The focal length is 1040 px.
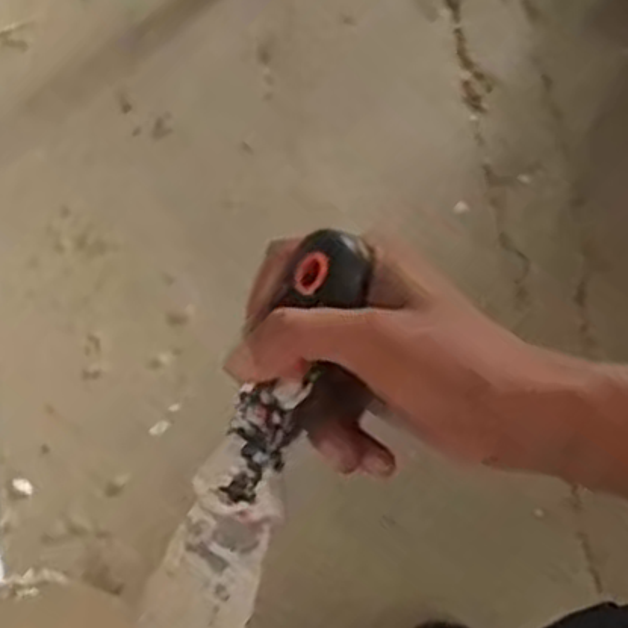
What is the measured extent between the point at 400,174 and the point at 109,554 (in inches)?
28.65

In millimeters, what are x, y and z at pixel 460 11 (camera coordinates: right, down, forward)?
(254, -524, 1767)

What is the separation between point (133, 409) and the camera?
153.3cm

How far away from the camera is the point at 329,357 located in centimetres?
38.2

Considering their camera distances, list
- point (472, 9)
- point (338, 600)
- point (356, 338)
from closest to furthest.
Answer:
point (356, 338), point (338, 600), point (472, 9)

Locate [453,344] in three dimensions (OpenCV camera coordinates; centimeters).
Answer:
(5.2, 1.1, 38.7)

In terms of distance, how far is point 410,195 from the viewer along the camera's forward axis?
1.67 m

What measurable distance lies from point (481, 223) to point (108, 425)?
66.3 cm

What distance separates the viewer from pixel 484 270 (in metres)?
1.69

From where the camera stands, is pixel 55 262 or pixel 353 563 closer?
pixel 353 563

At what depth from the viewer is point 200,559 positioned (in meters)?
0.39

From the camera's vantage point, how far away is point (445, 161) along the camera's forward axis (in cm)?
167.4

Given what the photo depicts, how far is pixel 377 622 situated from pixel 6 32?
107.2cm

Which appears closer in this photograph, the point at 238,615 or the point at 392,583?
the point at 238,615

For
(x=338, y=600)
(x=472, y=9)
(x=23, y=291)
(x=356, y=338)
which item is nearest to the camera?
(x=356, y=338)

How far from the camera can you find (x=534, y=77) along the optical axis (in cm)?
168.1

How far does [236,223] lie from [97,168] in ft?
0.78

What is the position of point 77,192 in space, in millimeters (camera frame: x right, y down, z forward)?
(-366, -189, 1619)

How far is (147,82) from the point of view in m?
1.68

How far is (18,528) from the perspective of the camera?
1463mm

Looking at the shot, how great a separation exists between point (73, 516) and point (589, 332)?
84.6 centimetres

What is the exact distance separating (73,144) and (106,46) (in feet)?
0.59
